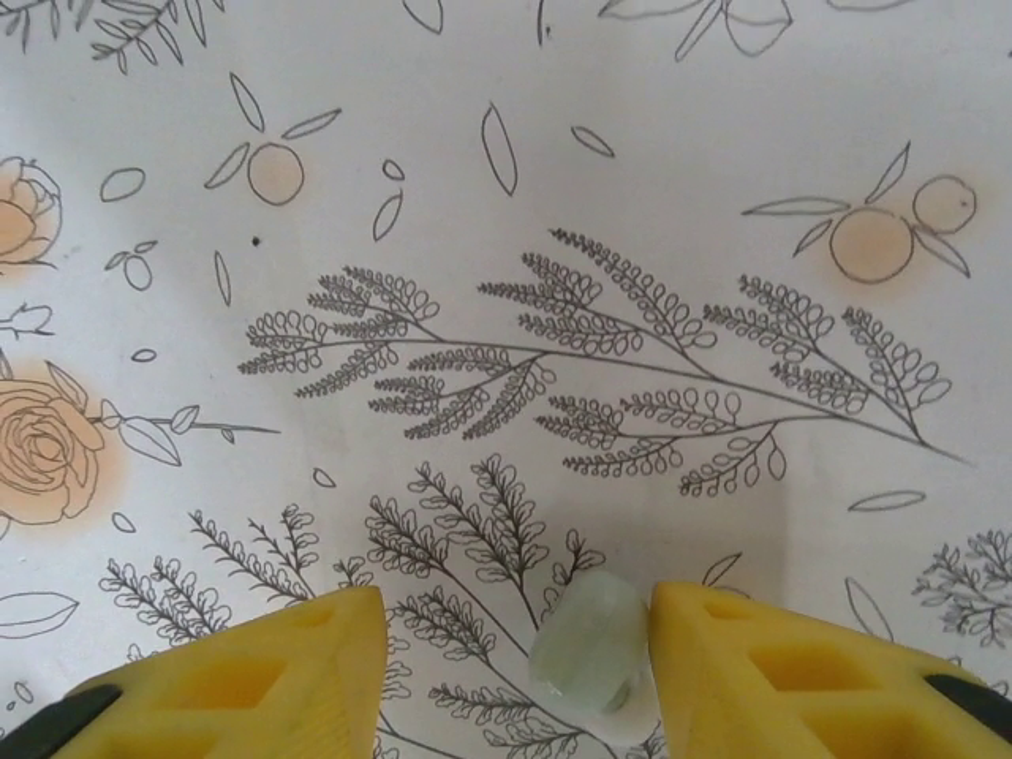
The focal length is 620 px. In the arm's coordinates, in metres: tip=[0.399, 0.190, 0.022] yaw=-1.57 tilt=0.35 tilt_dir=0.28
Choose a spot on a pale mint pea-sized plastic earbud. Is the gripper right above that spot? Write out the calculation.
Pale mint pea-sized plastic earbud: pixel (589, 657)
Where the gripper would land: (522, 592)
Gap right in the image ≈ 0.011 m
Gap up in the image ≈ -0.007 m
Image right, in the arm's axes = (cos(yaw), sin(yaw)) = (cos(-1.57), sin(-1.57)) = (0.001, -1.000)
Image up, in the arm's axes = (-sin(yaw), cos(yaw)) = (1.000, 0.001)
Move = gap right × image right + gap up × image up = 0.011 × (0.001, -1.000) + (-0.007) × (1.000, 0.001) = (-0.007, -0.011) m
New position = tip + move = (0.399, 0.190) + (-0.007, -0.011) = (0.392, 0.179) m
Length of the move = √((-0.007)² + (-0.011)²) = 0.013 m
Lined up (within 0.02 m)? 0.013 < 0.02, so yes
